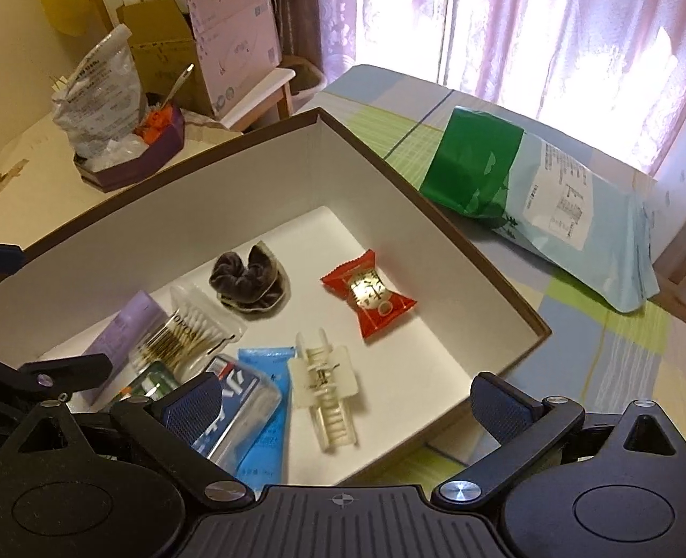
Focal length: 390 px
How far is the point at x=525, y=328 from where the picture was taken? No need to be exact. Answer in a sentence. The point at x=525, y=328 is at a depth of 21 cm.
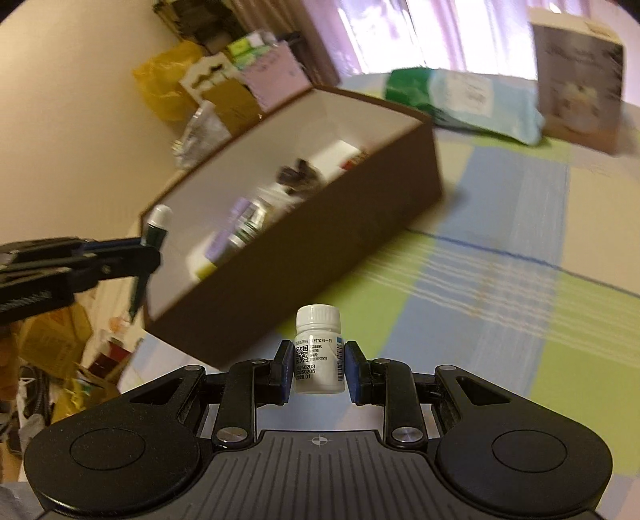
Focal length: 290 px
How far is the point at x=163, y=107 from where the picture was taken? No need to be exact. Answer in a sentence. The point at x=163, y=107 is at a depth of 121 cm.
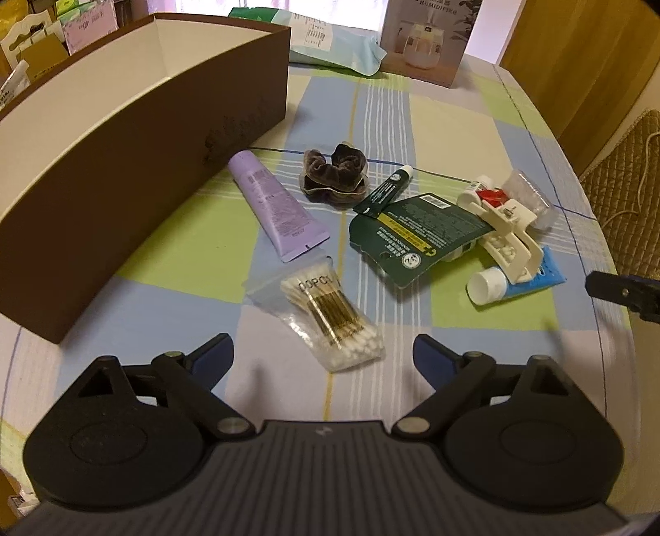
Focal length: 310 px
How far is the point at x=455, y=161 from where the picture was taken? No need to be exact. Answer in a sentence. The point at x=455, y=161 is at a depth of 33 cm.
